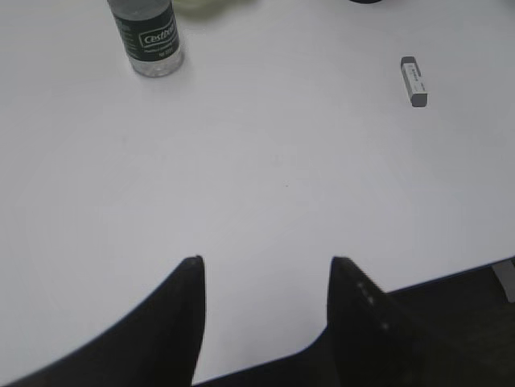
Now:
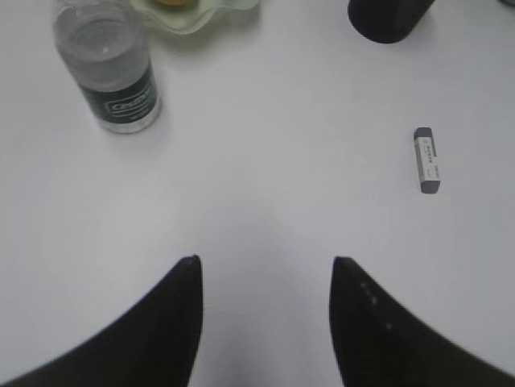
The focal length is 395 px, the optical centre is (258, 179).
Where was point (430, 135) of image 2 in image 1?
[413, 62]
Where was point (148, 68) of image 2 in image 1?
[171, 5]
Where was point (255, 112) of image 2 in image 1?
[261, 57]
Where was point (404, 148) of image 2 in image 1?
[393, 75]
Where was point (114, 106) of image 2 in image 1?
[146, 39]
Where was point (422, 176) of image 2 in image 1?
[411, 92]
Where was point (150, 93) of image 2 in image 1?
[173, 32]
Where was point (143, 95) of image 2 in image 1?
[168, 31]
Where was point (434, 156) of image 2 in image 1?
[419, 76]
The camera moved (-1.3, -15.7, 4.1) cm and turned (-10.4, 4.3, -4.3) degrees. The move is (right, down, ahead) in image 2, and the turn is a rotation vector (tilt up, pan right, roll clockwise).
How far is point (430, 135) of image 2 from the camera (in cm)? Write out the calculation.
Match in image 1: (413, 62)
Lens distortion: small
With the camera's turn undone = (413, 62) rotated by (10.4, -4.3, 4.3) degrees = (401, -5)
Disparity in y = -5 − 135 = -140 px
Pixels from centre = -5 − 179 = -184 px
Depth = (focal length × move down − pixels from centre × move ahead) ÷ disparity = (395 × (-15.7) − (-184) × 4.1) ÷ (-140) = (-6201.5 − (-754.4)) ÷ (-140) = -5447.1 ÷ (-140) = 38.9 cm
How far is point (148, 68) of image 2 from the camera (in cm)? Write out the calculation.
Match in image 1: (171, 5)
Lens distortion: small
With the camera's turn undone = (171, 5) rotated by (10.4, -4.3, 4.3) degrees = (146, -102)
Disparity in y = -102 − 68 = -170 px
Pixels from centre = -102 − 179 = -281 px
Depth = (focal length × move down − pixels from centre × move ahead) ÷ disparity = (395 × (-15.7) − (-281) × 4.1) ÷ (-170) = (-6201.5 − (-1152.1)) ÷ (-170) = -5049.4 ÷ (-170) = 29.7 cm
